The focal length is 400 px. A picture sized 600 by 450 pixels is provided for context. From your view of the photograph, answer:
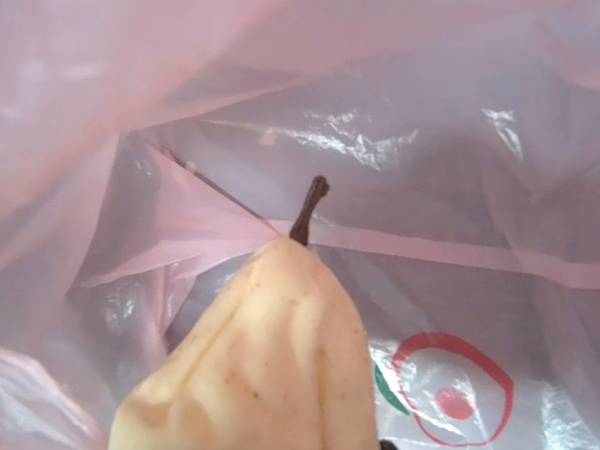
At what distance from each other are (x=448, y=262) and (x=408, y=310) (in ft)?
0.090

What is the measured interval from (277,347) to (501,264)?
0.143m

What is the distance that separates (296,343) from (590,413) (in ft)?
0.520

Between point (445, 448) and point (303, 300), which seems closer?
point (303, 300)

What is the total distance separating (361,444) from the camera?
7.9 cm

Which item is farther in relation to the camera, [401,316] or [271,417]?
[401,316]

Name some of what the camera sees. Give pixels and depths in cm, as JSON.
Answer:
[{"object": "beige pear", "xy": [257, 385], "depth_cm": 7.5}]

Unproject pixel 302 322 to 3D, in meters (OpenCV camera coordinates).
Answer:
(0.000, 0.019, 0.086)

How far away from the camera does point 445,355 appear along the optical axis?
0.630ft

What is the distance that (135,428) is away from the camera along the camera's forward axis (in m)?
0.069

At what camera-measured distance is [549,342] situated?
7.25 inches

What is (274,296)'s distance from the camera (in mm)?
88

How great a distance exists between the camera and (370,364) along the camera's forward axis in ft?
0.301

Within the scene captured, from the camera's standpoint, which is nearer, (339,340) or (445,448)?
(339,340)

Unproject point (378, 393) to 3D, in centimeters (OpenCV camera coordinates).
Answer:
(3.6, 7.5, 19.7)

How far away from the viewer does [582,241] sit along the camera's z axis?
0.604ft

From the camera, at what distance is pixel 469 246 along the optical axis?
193 mm

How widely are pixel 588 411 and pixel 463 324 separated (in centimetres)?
5.4
